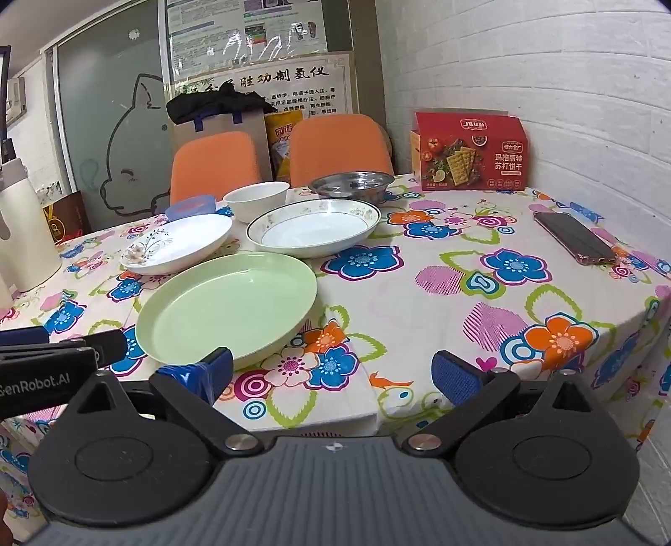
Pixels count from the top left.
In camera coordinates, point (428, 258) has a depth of 34.2 centimeters.
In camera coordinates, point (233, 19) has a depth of 108.0 centimeters.
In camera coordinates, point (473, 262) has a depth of 32.3 centimeters.
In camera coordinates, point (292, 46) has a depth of 120.1 centimeters.
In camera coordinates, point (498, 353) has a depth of 20.6 centimeters.
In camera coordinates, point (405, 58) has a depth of 99.9 centimeters.
